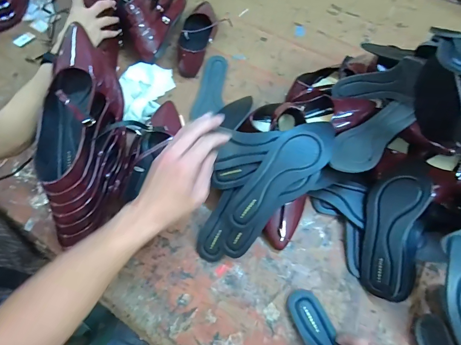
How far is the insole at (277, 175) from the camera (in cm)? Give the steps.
Opposite edges: (317, 123), (242, 228)
Physical size across the line of sight ≈ 21.8 cm
Apparent size = √((317 - 242)² + (228 - 123)²) = 129 px
Focal length ≈ 270 px
Depth = focal length · physical size / apparent size = 270 · 21.8 / 129 = 45.6 cm
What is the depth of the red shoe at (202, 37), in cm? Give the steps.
Opposite edges: (226, 18), (184, 77)
Physical size across the line of sight ≈ 18.3 cm
Apparent size = √((226 - 184)² + (77 - 18)²) = 72 px
Depth = focal length · physical size / apparent size = 270 · 18.3 / 72 = 68.6 cm
